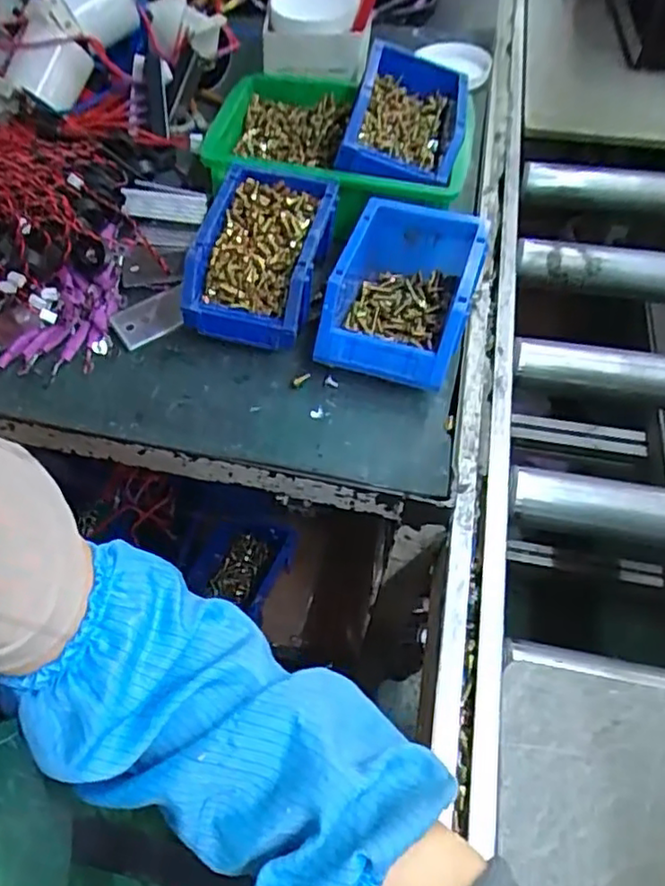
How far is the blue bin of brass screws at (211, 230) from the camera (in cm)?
57.7
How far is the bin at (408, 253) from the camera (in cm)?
55.6
